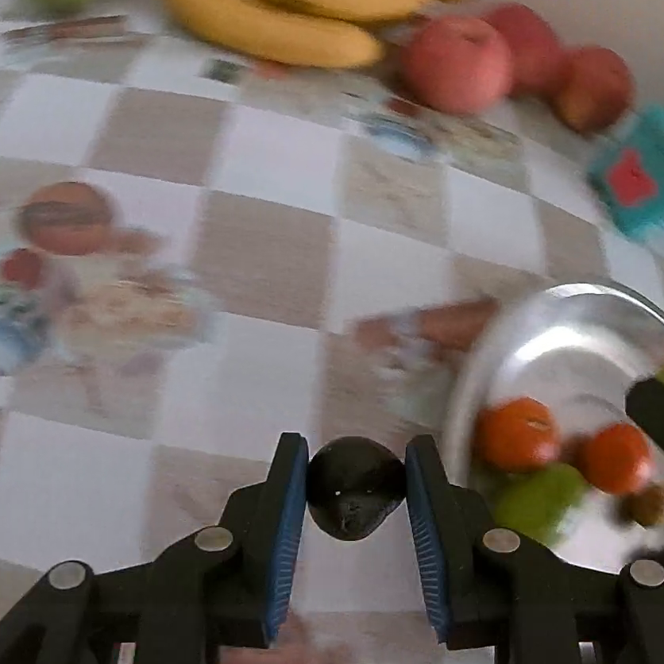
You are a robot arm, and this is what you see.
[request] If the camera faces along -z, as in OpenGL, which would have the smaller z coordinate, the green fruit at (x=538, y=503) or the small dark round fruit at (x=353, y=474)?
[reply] The green fruit
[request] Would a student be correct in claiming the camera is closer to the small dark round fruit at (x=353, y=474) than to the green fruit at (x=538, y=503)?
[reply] Yes
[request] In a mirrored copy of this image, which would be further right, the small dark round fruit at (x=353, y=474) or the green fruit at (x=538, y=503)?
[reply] The small dark round fruit
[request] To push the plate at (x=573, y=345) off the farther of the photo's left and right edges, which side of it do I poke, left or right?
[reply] Right
